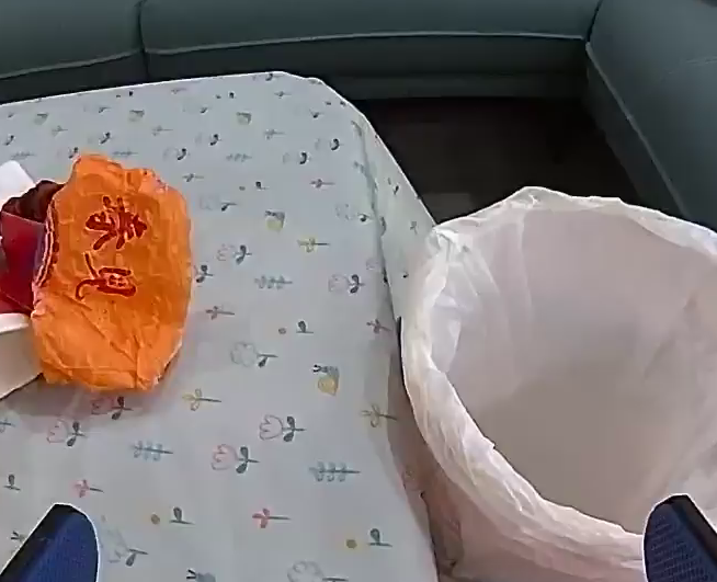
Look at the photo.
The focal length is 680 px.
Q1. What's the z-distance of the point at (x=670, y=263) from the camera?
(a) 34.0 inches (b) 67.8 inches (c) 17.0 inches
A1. (c) 17.0 inches

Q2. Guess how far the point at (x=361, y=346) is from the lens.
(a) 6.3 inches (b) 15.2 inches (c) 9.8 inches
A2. (b) 15.2 inches

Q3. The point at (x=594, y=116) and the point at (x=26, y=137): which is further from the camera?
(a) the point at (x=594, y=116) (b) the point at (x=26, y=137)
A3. (a) the point at (x=594, y=116)

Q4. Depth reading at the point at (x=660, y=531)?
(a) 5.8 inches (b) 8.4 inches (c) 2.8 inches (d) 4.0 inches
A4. (d) 4.0 inches

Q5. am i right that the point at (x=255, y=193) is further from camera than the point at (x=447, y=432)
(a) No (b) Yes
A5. (b) Yes

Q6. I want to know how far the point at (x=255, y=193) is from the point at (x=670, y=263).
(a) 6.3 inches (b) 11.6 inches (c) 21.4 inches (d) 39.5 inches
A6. (b) 11.6 inches

